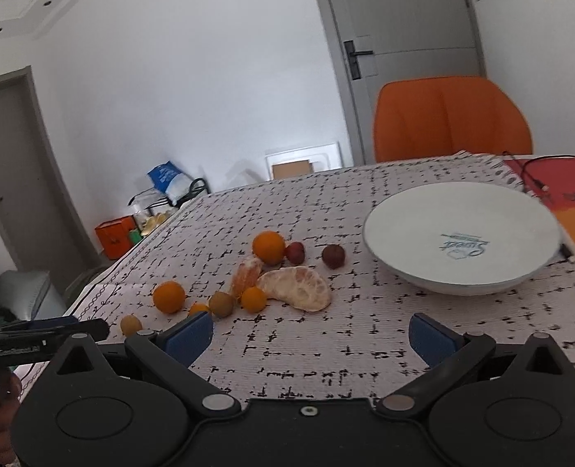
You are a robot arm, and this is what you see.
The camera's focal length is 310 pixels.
Which is closer to where the photo was taken from, the bowl near (460,232) or the spot at pixel (401,77)?
Answer: the bowl near (460,232)
Depth to the spot at pixel (409,49), please. [centimetres]
Answer: 139.3 centimeters
What distance is the spot at pixel (504,175) from the camera at? [centimetres]
Answer: 39.3 centimeters
Need the farther of the spot at pixel (262,264) and the spot at pixel (150,73) from the camera.
Answer: the spot at pixel (150,73)
depth from camera for the spot at pixel (171,282)
[centimetres]
Answer: 33.1 centimeters
Does the spot at pixel (141,86) lie beyond 320 centimeters of the camera?
Answer: nope
